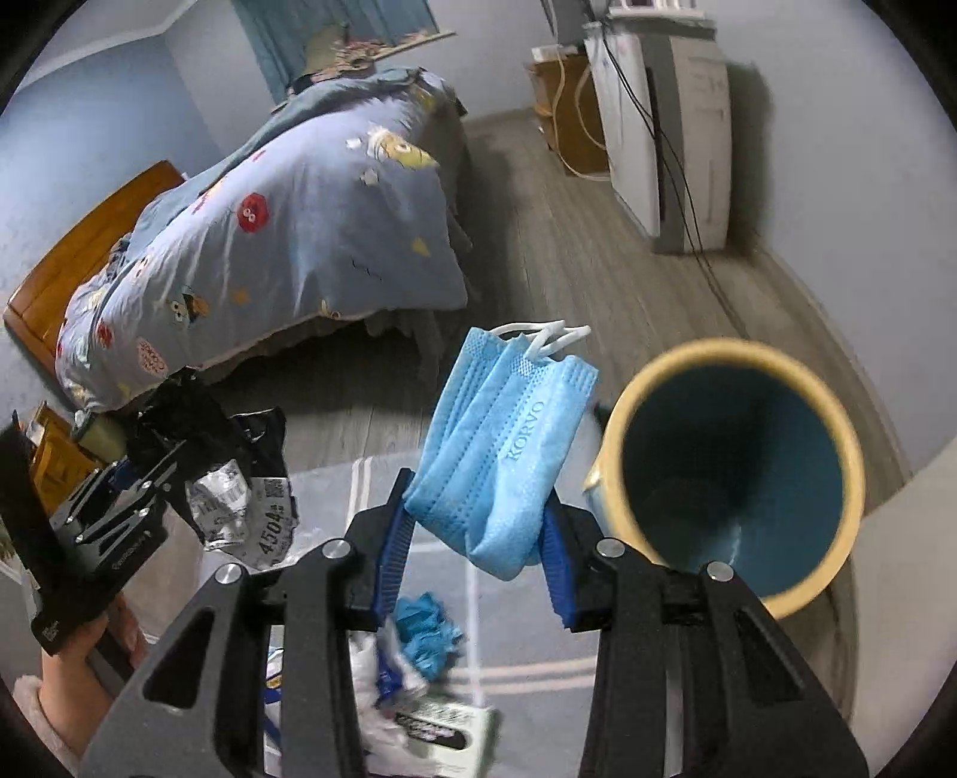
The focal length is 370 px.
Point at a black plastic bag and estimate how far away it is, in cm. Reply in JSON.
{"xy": [264, 515], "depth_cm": 18.6}
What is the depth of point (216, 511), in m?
0.181
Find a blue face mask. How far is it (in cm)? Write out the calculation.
Pixel: (509, 443)
Endpoints: (433, 416), (564, 460)
Size in pixels = √((564 - 433)² + (460 - 416)²) = 138 px
True size ≈ 4.4 cm
Distance = focal length · true size / size in pixels = 370 · 4.4 / 138 = 11.8 cm
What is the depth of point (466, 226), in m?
1.160
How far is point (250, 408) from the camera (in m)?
0.897
